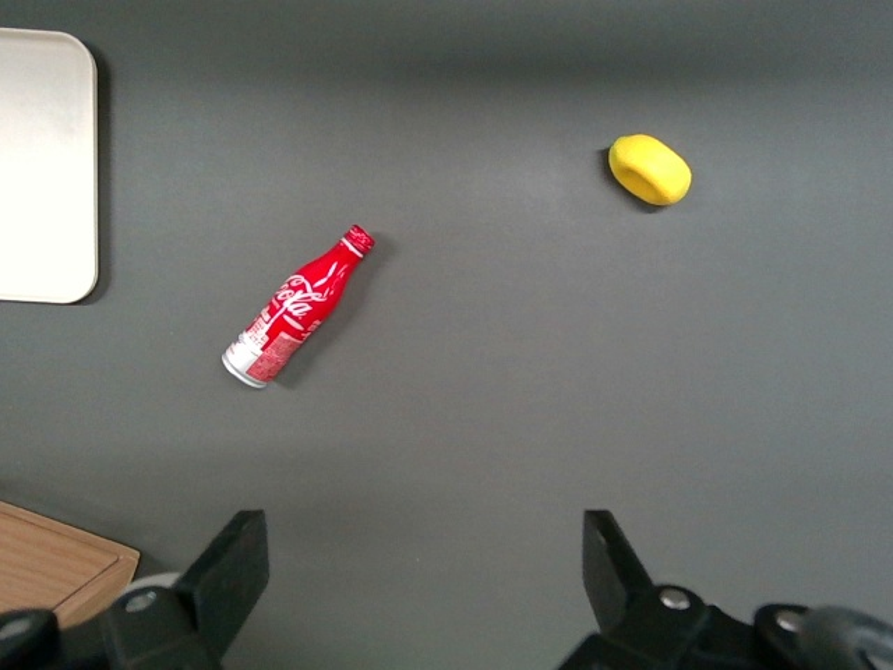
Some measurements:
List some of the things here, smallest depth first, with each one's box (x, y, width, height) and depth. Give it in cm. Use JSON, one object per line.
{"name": "yellow foam object", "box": [608, 134, 84, 71], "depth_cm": 49.4}
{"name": "red coca-cola bottle", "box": [222, 226, 152, 162], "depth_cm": 51.0}
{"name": "brown wooden box", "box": [0, 502, 140, 125], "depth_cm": 52.9}
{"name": "white tray", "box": [0, 28, 98, 275], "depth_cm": 54.9}

